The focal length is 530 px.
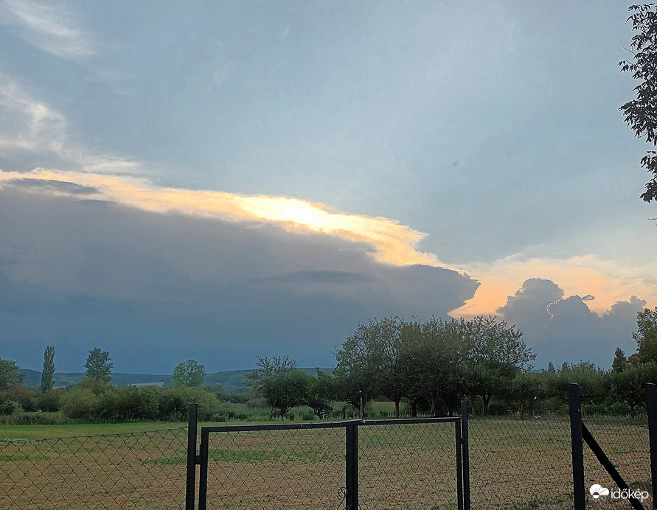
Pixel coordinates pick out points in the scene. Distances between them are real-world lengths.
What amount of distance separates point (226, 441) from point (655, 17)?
19.7 meters

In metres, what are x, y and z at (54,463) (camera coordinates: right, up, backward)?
(-8.65, -6.57, -16.56)

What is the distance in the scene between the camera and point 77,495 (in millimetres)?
10586

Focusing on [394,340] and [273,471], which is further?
[394,340]

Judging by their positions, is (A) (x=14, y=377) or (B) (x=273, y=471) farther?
(A) (x=14, y=377)

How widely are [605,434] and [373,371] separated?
25604mm

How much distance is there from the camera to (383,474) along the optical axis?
11.9 meters

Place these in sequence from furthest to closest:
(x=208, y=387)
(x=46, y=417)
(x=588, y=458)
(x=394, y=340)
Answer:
(x=208, y=387)
(x=394, y=340)
(x=46, y=417)
(x=588, y=458)

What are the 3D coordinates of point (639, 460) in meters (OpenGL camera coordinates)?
(7.75, -5.12, -13.09)

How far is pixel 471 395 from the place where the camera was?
40.2m

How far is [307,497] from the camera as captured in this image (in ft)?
31.7

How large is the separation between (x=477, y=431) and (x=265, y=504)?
14.3m

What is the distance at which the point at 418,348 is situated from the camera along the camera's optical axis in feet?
135

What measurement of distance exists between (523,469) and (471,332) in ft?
104

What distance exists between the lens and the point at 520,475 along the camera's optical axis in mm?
11172

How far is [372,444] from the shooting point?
18.6m

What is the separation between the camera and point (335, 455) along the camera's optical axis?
51.1ft

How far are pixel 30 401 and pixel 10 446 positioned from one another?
30.9 meters

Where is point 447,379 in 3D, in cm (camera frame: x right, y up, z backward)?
(895, -942, -3959)

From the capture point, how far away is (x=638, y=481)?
30.7ft

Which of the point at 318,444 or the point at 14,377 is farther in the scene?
the point at 14,377

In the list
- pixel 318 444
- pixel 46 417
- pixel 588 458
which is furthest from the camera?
pixel 46 417

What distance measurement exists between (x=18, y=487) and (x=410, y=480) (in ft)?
28.4
